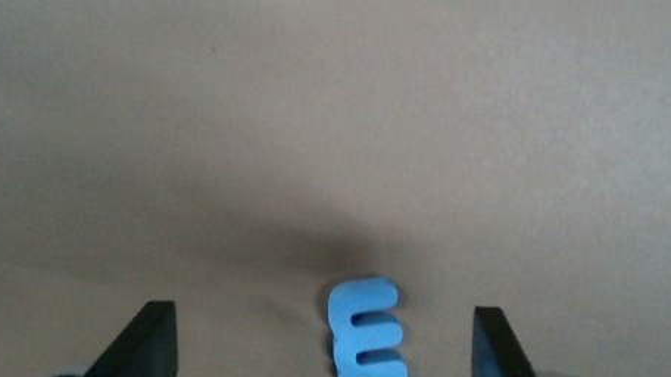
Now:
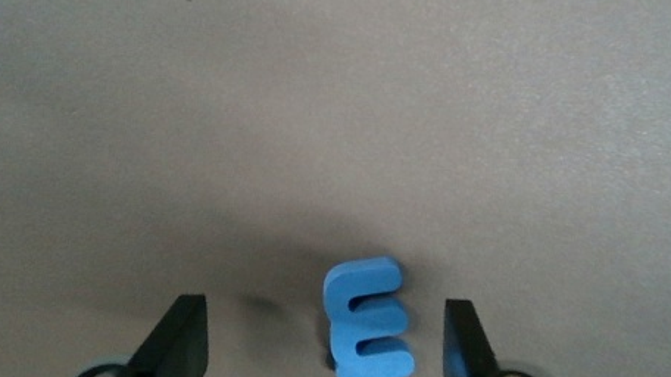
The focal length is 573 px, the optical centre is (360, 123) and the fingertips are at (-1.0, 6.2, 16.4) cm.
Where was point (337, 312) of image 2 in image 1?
[340, 326]
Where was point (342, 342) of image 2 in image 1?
[344, 353]
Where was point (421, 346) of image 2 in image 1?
[414, 357]
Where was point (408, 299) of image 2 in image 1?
[403, 315]
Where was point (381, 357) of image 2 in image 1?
[379, 366]
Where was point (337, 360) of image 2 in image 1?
[339, 368]
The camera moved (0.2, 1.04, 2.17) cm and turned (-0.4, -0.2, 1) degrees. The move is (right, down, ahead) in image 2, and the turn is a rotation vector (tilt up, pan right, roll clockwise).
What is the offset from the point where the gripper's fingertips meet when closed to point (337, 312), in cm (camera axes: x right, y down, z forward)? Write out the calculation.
Match in image 1: (340, 326)
Lens distortion: small
With the camera's turn undone = (340, 326) rotated by (0.4, 0.2, -1) degrees = (346, 322)
Shift in y = 322 - 312 = 10 px
Pixels from centre = 322 - 123 = 199 px
Depth = (focal length · move down - pixels from centre · move ahead) / shift = (573 · 1.04 - 199 · 2.17) / 10 = (595.92 - 431.83) / 10 = 164.09 / 10 = 16.4 cm
Right of the camera = (x - centre x) · depth / focal length = (337 - 360) · 16.4 / 573 = -0.7 cm
Down from the camera = (y - centre y) · depth / focal length = (312 - 123) · 16.4 / 573 = 5.4 cm
From the fingertips = (right, down, depth) - fingertips = (-0.7, 5.4, 16.4) - (-1.0, 6.2, 16.4) = (0.3, -0.8, 0.0) cm
Is that point where the fingertips would close? yes
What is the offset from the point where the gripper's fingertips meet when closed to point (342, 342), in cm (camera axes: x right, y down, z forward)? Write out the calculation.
Match in image 1: (344, 353)
Lens distortion: small
With the camera's turn undone = (344, 353) rotated by (0.4, 0.2, -1) degrees = (350, 349)
Shift in x = 350 - 342 = 8 px, too small to triangulate
Depth by eye ≈ 16.9 cm
Right of the camera = (x - centre x) · depth / focal length = (342 - 360) · 16.9 / 573 = -0.5 cm
Down from the camera = (y - centre y) · depth / focal length = (342 - 123) · 16.9 / 573 = 6.5 cm
From the fingertips = (right, down, depth) - fingertips = (-0.5, 6.5, 16.9) - (-1.0, 6.2, 16.4) = (0.5, 0.3, 0.5) cm
Is that point where the fingertips would close? yes
